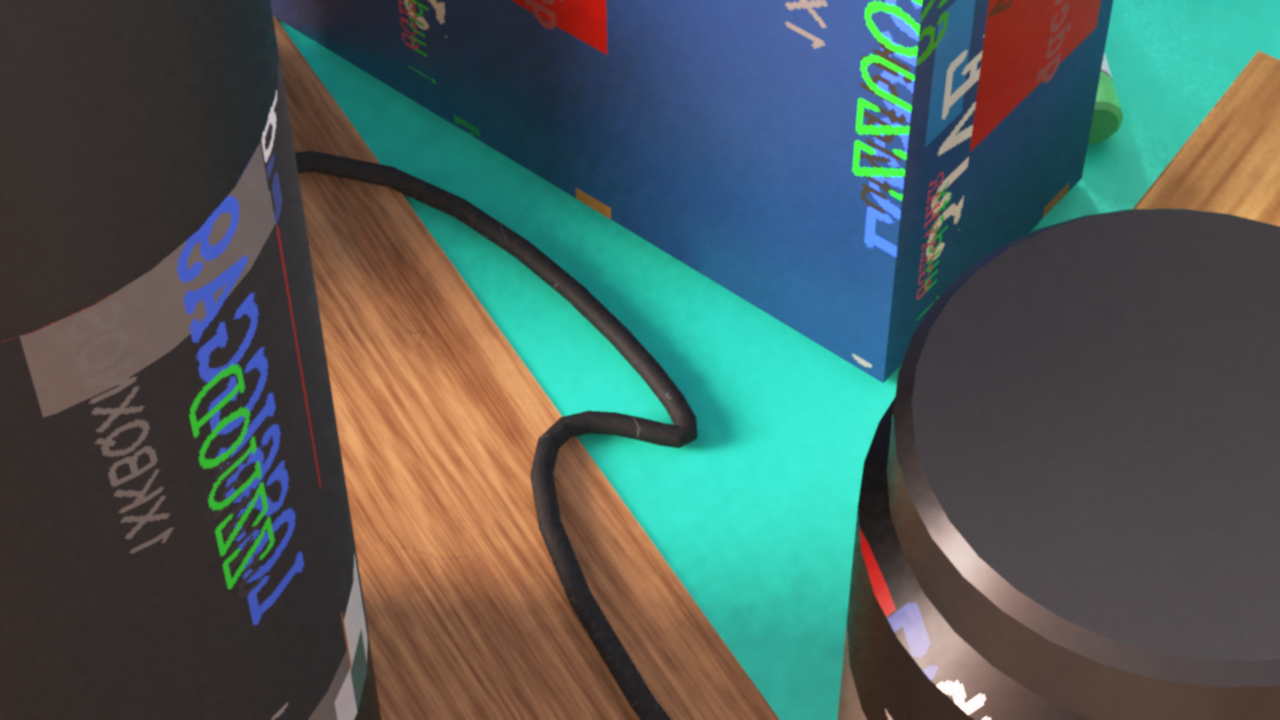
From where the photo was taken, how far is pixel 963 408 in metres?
0.303

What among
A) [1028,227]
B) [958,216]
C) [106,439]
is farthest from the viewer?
[1028,227]

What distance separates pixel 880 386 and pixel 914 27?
0.268 ft

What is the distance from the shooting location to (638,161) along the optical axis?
1.474 feet

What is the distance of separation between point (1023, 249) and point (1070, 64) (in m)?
0.127

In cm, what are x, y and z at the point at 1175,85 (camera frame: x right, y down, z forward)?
(9.8, -5.0, 48.8)

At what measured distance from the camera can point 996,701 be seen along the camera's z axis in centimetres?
29.9

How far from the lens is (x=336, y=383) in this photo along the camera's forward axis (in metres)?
0.445

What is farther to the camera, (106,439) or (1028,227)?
(1028,227)

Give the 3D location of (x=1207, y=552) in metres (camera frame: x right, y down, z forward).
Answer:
(0.062, 0.021, 0.290)

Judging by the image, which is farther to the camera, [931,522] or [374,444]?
[374,444]

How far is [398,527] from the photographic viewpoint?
426mm

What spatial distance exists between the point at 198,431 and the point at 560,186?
0.194m

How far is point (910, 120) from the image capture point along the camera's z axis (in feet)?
1.295

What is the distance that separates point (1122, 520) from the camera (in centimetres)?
29.3

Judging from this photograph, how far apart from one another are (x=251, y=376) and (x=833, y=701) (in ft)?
0.480

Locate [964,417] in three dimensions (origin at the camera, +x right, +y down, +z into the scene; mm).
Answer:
(37, 7, 302)

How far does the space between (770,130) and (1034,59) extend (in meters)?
0.044

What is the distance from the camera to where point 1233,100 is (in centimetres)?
44.3

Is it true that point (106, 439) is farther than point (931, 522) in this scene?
No

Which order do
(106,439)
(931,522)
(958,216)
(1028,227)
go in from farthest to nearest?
(1028,227) → (958,216) → (931,522) → (106,439)

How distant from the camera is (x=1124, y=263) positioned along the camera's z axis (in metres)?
0.317

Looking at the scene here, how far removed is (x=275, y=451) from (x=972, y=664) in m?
0.082
